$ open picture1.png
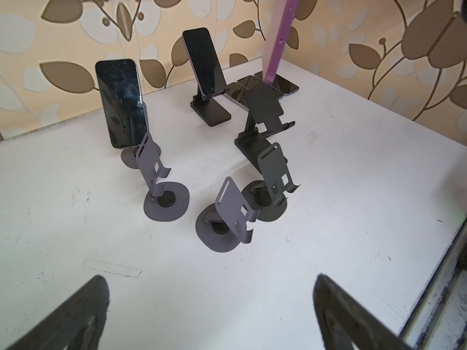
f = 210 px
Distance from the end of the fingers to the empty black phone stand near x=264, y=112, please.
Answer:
35.7 centimetres
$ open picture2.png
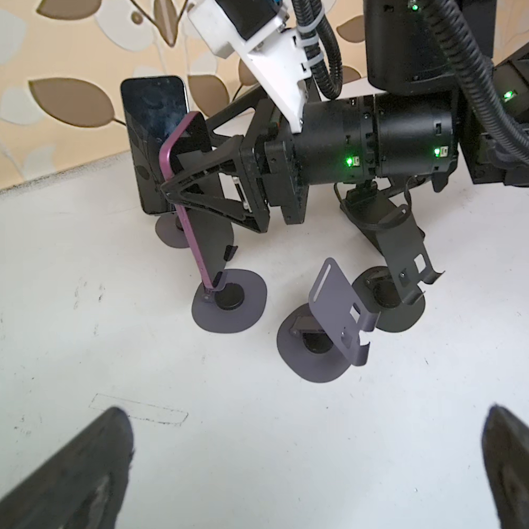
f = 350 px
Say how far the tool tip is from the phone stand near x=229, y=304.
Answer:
31.3 centimetres
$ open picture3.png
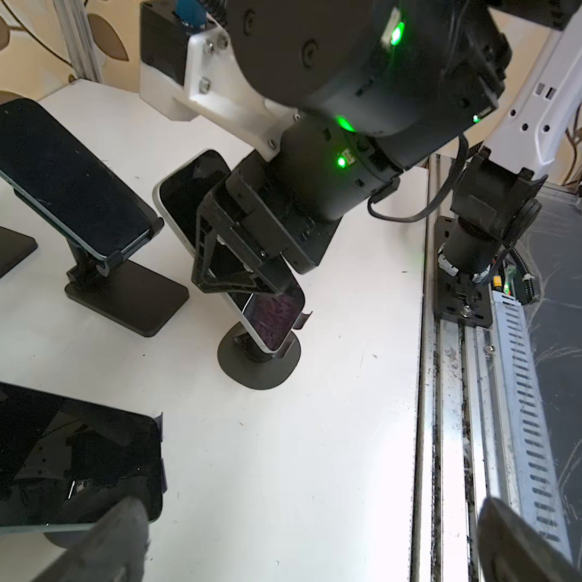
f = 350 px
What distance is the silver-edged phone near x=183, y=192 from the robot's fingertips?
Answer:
21.7 centimetres
